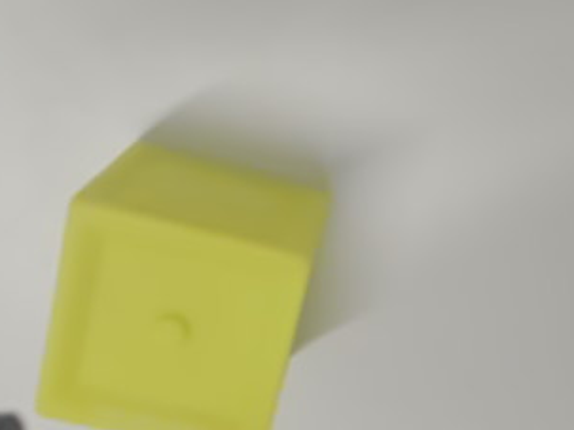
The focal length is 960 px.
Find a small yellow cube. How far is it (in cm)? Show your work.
Location: (190, 249)
Edges: (61, 270), (294, 331)
Apparent size = √((294 − 61)² + (331 − 270)²) = 241 px
True size ≈ 5.3 cm
Distance from the camera = focal length × true size ÷ apparent size = 960 × 5.3 ÷ 241 = 21.1 cm
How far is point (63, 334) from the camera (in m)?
0.216
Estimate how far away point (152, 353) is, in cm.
21.8
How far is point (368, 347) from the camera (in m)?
0.275
